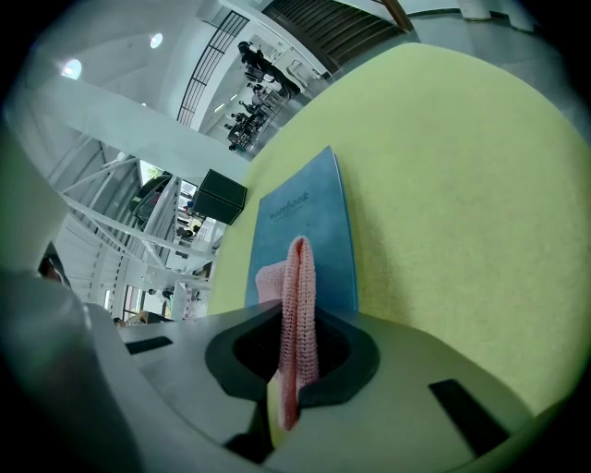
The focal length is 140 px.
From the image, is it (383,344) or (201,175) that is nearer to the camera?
(383,344)

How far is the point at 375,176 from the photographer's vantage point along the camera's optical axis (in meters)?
0.103

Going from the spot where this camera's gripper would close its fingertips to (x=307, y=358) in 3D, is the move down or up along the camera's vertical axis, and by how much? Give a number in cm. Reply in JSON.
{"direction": "down", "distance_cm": 2.5}

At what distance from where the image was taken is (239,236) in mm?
293

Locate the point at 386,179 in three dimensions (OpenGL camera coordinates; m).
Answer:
(0.070, 0.042, -0.095)

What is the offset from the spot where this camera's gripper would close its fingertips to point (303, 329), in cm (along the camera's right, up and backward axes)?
(1.1, -0.8, 2.8)

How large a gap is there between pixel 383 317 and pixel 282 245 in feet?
0.366

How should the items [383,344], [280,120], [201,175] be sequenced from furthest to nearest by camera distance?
[280,120]
[201,175]
[383,344]

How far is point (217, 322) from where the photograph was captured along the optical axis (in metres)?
0.062

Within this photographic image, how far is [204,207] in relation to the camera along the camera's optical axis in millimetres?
303

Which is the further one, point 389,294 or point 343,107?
point 343,107

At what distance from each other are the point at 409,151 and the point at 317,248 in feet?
0.363

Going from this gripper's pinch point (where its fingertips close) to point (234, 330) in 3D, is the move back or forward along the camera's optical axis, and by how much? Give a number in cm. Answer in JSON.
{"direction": "back", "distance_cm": 4.9}

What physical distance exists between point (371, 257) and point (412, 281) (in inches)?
1.18

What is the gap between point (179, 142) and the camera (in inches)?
23.44

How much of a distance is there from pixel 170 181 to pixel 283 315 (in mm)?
1140

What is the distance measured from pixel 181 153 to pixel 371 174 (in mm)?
998

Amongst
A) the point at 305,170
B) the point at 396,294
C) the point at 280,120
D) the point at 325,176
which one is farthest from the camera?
the point at 280,120

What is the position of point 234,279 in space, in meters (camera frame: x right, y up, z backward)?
(-0.119, -0.087, -0.245)

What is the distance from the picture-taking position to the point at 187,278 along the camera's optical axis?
1660 mm

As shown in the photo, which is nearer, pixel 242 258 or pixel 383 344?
pixel 383 344

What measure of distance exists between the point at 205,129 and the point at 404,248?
668.9 centimetres

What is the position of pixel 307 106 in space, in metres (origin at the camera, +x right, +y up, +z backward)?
(0.026, 0.304, -0.266)

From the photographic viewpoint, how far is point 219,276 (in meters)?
0.314

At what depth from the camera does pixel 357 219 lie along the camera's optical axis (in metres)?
0.104

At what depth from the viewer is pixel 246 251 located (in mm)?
244

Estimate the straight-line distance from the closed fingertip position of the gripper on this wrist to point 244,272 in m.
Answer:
0.142
